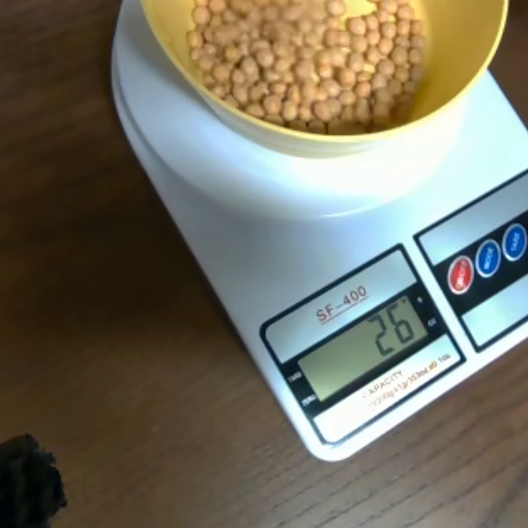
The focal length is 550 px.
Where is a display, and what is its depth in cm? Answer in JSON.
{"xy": [385, 334], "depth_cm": 22.1}
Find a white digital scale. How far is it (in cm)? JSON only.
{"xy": [385, 283], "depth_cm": 22.1}
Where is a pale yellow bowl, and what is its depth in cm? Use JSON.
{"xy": [473, 31], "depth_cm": 19.0}
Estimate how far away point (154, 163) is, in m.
0.217
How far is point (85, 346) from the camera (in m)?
0.222
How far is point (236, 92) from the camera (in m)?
0.195
